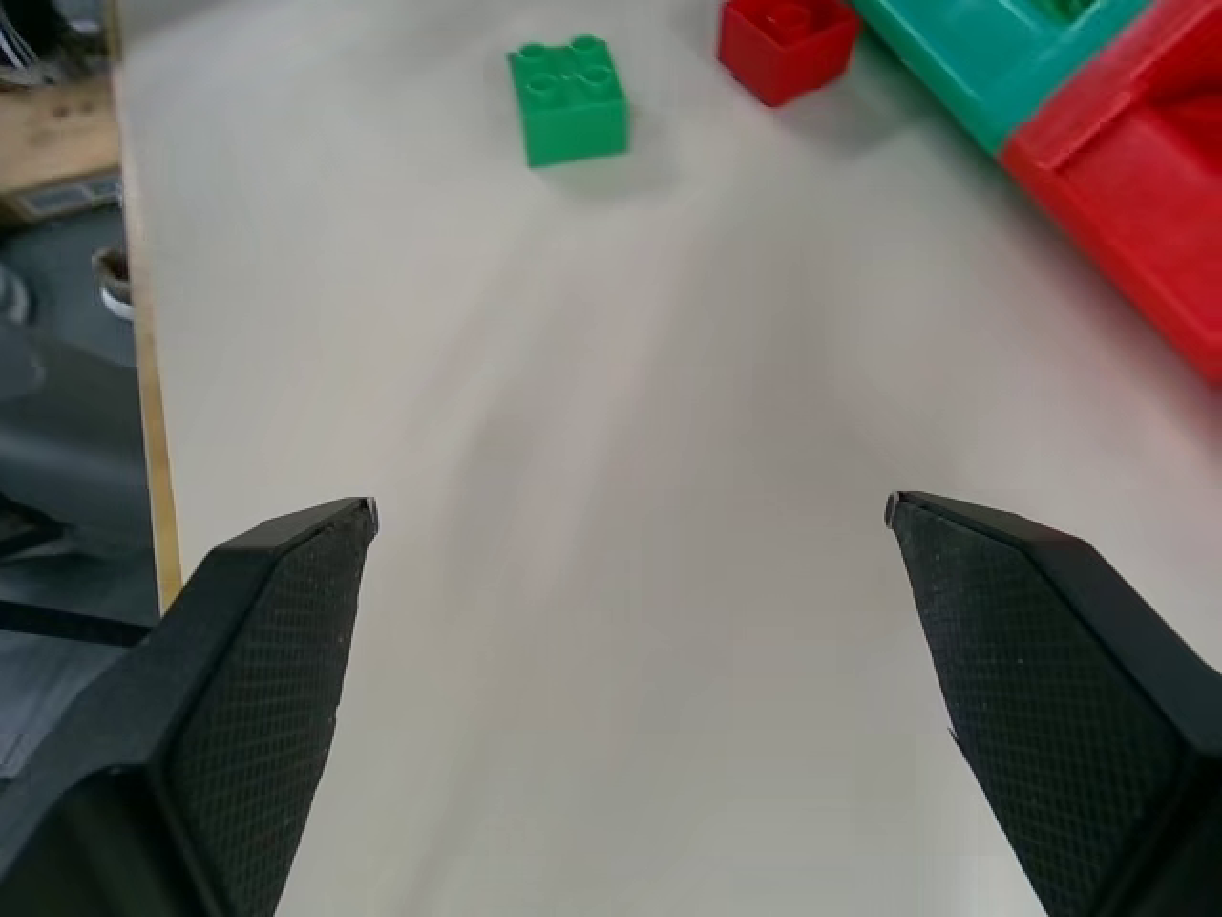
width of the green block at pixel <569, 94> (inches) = 1.3
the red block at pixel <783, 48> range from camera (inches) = 9.4
